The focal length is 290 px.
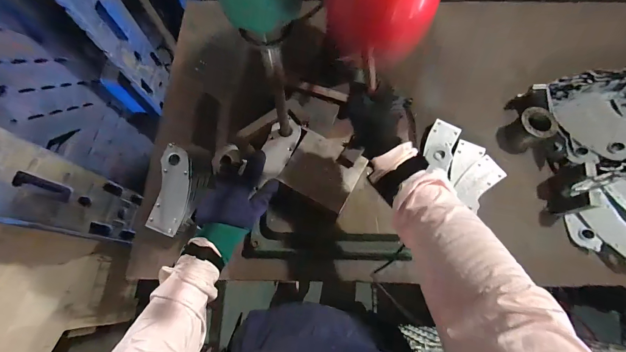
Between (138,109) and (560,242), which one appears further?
(138,109)

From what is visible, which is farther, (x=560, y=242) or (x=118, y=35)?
(x=118, y=35)

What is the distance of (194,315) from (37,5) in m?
0.786

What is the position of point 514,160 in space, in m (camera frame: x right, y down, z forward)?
(0.485, -0.038, 0.686)

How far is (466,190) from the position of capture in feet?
2.105

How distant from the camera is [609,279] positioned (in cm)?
58.7

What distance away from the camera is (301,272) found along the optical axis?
55.6 centimetres

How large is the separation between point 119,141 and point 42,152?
1.306ft

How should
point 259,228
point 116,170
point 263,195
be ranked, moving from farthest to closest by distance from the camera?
point 116,170, point 259,228, point 263,195

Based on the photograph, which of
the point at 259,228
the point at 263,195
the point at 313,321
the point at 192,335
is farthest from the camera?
the point at 259,228

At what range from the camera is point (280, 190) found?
57.0 cm

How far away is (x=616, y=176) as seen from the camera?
1.962ft

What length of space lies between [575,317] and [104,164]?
5.241 feet

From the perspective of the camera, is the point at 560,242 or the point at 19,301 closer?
the point at 560,242

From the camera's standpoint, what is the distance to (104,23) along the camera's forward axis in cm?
68.3

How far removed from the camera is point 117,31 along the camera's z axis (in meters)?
0.724

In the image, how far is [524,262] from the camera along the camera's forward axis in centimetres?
66.5

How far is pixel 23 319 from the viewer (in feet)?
2.286

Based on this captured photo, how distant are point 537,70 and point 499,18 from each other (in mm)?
183

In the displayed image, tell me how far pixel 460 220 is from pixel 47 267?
99.2 cm

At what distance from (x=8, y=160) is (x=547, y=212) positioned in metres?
1.073

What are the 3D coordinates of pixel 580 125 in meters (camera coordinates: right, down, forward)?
(0.603, -0.114, 0.643)

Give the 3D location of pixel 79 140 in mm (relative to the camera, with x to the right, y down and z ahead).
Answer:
(-644, -97, 788)
